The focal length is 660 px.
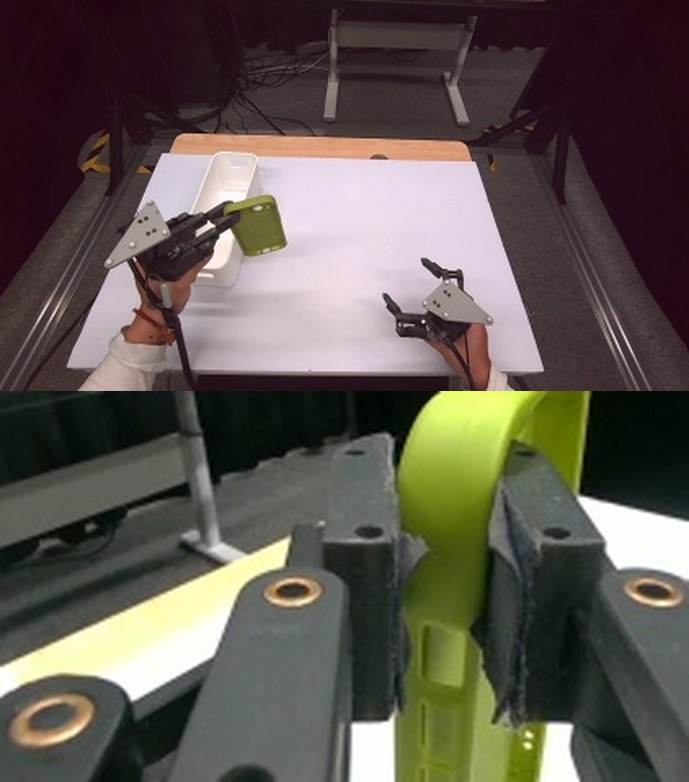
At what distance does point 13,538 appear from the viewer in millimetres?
1759

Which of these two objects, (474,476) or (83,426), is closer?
(474,476)

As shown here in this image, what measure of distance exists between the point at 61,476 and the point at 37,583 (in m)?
0.399

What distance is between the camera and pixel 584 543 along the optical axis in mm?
81

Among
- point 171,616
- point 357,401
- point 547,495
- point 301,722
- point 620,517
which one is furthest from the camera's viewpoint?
point 357,401

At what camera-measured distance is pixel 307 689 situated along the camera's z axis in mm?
64

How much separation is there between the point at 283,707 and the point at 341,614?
1.6 cm

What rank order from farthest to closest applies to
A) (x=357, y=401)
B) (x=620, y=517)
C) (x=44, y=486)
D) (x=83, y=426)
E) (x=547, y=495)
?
(x=83, y=426), (x=44, y=486), (x=357, y=401), (x=620, y=517), (x=547, y=495)

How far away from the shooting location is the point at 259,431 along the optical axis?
8.465 ft

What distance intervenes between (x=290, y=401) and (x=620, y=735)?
2664 mm

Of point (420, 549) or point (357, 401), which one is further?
point (357, 401)

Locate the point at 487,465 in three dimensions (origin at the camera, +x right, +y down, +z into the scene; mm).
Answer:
(22, -18, 97)

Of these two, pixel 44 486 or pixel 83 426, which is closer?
pixel 44 486

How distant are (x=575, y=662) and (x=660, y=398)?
1267 mm

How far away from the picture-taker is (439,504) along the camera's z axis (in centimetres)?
9.9

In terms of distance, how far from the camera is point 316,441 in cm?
278.8

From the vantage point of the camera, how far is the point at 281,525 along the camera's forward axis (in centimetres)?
220.8

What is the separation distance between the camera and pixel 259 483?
8.409ft

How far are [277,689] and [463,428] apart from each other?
5.5 centimetres

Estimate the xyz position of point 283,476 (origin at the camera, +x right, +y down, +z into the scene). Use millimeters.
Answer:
(-237, -437, 2613)

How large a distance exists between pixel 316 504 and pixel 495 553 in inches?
89.43

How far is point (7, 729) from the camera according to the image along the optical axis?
63 mm

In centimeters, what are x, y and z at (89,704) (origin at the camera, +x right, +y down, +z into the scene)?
(-2.4, 1.1, 6.7)
